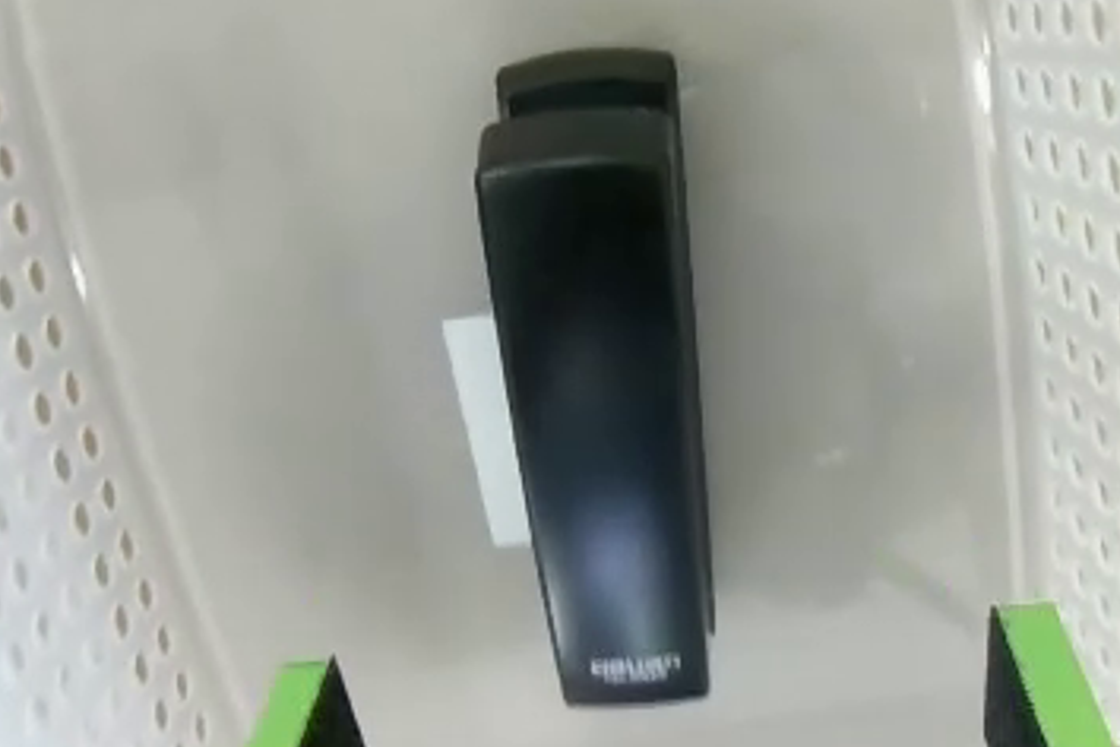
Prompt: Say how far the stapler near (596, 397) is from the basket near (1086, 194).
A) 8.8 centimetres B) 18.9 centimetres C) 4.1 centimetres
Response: A

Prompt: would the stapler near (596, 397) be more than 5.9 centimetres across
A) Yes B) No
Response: B

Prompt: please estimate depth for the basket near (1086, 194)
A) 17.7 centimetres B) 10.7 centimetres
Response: A

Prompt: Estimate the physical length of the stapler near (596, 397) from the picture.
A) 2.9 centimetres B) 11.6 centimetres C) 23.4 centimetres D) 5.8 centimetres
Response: B

